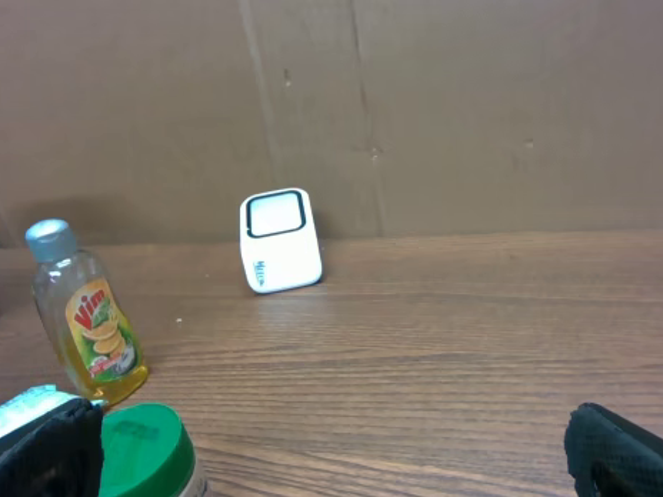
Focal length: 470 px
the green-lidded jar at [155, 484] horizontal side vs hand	left
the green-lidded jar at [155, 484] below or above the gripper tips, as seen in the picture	below
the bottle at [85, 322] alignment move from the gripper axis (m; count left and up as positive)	(0.216, -0.136)
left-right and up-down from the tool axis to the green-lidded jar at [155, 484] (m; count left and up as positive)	(0.094, -0.125)
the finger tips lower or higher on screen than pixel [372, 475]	higher
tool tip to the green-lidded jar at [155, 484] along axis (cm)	8.6
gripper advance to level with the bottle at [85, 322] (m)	0.248
